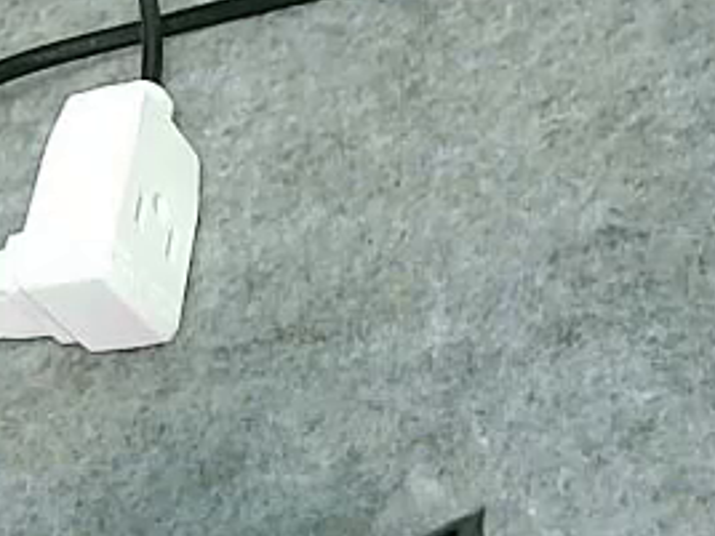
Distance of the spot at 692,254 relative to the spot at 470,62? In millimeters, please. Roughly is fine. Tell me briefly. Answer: Close to 72 millimetres.
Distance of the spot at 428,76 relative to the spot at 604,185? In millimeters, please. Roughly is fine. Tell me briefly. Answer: Close to 53 millimetres.
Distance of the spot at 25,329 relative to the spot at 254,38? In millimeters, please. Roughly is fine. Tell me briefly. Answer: Close to 85 millimetres.
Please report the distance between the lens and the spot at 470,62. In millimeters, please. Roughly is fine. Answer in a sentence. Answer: The camera is 249 millimetres from the spot at 470,62.
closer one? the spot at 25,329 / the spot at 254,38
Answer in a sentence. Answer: It looks like the spot at 25,329 is nearer.
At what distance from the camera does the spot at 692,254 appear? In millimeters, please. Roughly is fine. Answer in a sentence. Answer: It's roughly 199 millimetres from the lens.
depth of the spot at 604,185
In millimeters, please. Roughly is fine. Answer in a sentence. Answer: I'd estimate 216 millimetres.
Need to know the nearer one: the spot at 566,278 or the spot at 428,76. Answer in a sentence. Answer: The spot at 566,278 is closer to the camera.
